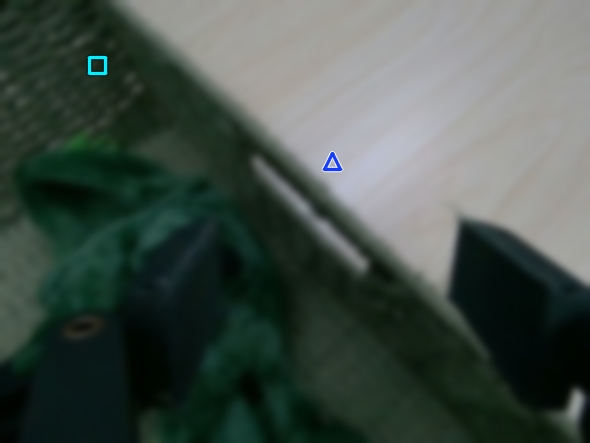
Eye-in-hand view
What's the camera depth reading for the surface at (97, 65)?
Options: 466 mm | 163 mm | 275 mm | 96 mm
275 mm
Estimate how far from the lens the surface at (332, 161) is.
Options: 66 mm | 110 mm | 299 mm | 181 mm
299 mm
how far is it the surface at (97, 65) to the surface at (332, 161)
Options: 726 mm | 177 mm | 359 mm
177 mm
